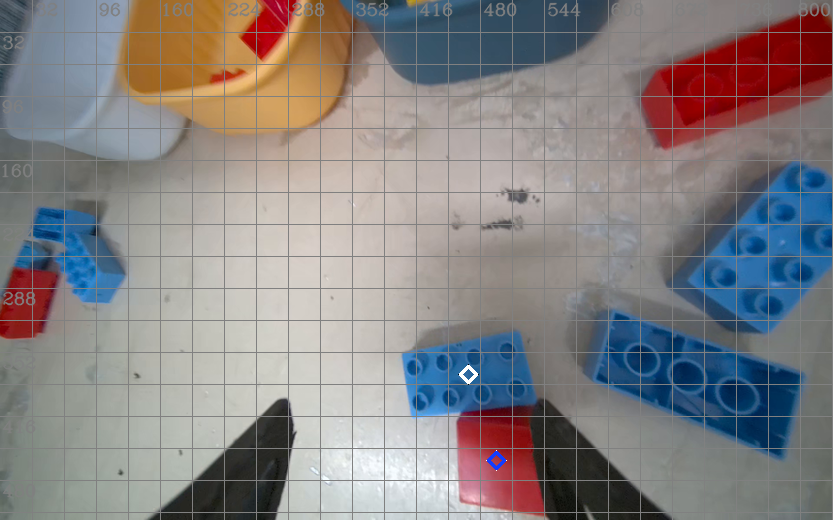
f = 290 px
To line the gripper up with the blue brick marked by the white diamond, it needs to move 3 cm to the right.
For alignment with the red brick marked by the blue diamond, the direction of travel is right.
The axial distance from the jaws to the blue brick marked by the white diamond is 5 cm.
